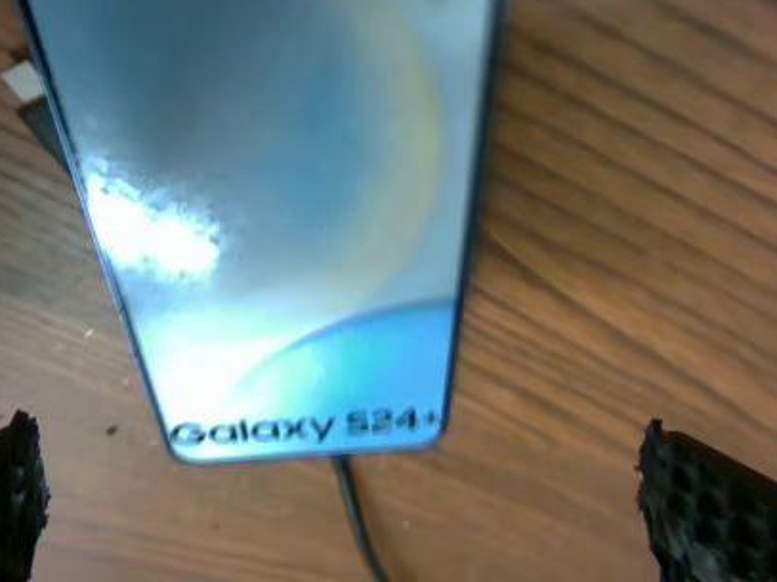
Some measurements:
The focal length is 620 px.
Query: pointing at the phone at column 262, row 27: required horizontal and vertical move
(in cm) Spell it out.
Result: left one centimetre, up six centimetres
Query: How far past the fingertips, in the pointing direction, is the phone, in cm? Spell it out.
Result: three centimetres
